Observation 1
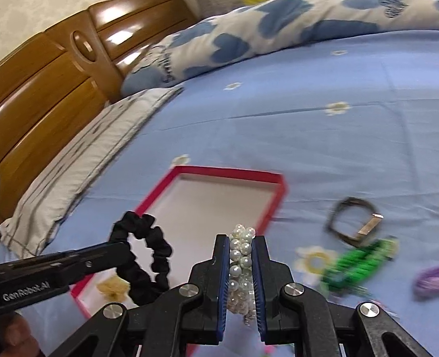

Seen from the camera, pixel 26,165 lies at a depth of 0.752 metres.
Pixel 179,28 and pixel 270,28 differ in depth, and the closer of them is pixel 270,28.
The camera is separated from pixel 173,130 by 0.617 metres.
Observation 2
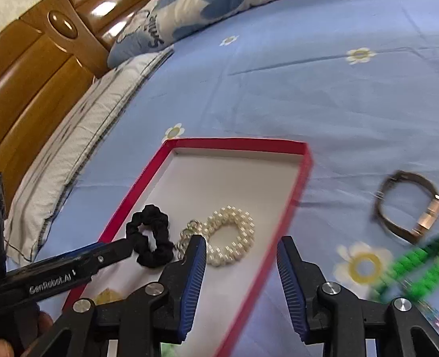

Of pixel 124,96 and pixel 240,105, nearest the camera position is pixel 240,105.
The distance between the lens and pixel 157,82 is 0.606 metres.
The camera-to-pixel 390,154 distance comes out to 0.191 metres.
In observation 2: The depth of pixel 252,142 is 0.265 metres.
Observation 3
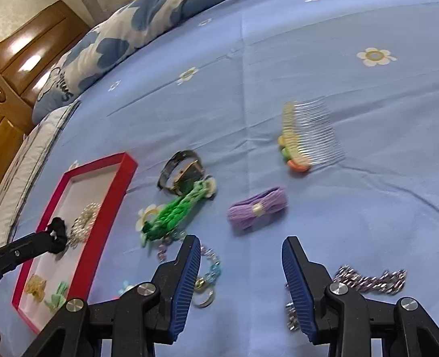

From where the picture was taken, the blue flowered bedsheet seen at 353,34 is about 0.288 metres away.
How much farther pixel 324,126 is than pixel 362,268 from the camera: 0.086 metres.
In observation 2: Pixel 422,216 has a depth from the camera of 0.146 metres.
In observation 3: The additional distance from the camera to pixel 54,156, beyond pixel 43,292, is 0.334 metres.
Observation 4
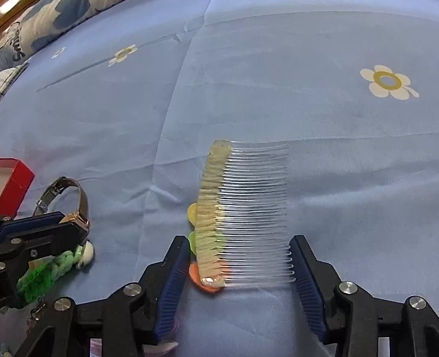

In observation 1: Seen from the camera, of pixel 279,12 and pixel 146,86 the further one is pixel 146,86.
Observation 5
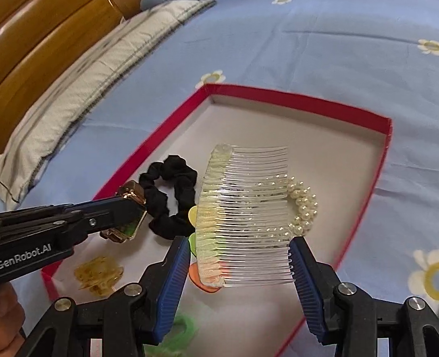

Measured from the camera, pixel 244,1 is 0.520 metres away.
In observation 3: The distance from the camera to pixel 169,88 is 0.449 metres.
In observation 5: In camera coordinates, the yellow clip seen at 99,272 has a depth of 0.177 metres.
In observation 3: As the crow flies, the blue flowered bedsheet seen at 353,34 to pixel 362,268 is 0.331 metres.
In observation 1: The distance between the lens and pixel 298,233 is 0.266 metres.
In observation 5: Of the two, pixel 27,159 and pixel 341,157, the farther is pixel 27,159.
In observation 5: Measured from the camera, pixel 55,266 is 0.207 metres away.
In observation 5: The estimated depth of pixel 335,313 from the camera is 0.066 metres.
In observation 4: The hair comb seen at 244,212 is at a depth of 0.134 metres.
